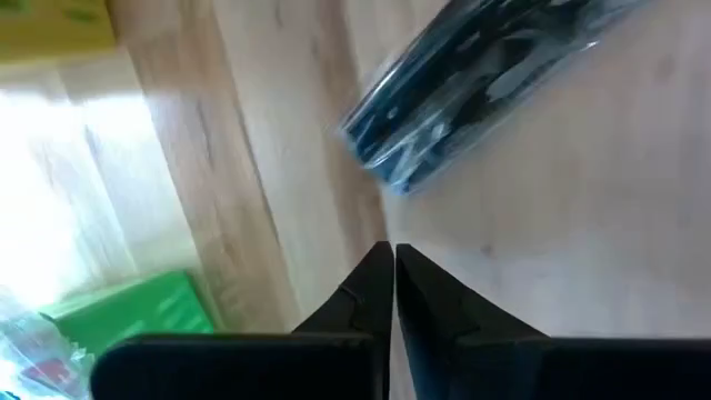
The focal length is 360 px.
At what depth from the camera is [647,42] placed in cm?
7.6

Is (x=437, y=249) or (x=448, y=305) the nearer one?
(x=448, y=305)

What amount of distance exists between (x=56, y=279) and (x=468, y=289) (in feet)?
0.779

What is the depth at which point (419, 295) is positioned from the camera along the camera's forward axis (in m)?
0.073

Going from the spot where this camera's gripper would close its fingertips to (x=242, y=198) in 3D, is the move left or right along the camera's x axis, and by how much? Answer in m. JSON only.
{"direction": "left", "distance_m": 0.053}

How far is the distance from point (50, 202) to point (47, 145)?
3.2cm

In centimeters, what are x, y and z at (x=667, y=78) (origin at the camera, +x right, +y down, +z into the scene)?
(6.7, -2.7, 7.7)

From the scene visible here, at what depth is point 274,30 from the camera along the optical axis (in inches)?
4.28

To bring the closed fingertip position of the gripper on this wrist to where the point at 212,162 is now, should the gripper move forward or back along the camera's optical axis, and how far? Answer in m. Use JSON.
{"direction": "forward", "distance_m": 0.025}

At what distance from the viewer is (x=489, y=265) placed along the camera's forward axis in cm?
10.5

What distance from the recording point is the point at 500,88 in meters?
0.089

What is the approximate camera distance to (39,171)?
0.178 meters

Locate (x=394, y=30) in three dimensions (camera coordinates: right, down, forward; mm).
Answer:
(10, -46, 95)

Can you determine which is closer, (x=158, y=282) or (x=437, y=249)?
(x=437, y=249)

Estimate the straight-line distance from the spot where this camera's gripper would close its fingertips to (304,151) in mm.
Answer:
46

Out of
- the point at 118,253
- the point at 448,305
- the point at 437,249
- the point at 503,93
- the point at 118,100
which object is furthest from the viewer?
the point at 118,253

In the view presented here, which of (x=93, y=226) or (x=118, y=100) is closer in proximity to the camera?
(x=118, y=100)

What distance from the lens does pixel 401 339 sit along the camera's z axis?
0.128 metres

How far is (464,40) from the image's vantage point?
0.088 meters

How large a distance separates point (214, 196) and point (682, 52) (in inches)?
5.63

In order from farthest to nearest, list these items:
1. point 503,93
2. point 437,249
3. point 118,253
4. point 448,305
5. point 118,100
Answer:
point 118,253 > point 118,100 > point 437,249 > point 503,93 > point 448,305

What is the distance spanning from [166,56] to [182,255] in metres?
0.082

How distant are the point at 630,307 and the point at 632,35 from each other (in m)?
0.068

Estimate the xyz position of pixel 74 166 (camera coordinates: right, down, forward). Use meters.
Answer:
(-0.132, -0.017, 0.166)

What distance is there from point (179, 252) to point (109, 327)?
4.0 cm

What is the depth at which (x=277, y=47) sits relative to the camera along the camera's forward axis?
0.362 ft

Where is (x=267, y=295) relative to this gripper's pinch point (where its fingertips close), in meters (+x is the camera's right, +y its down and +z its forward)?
(-0.047, 0.018, 0.037)
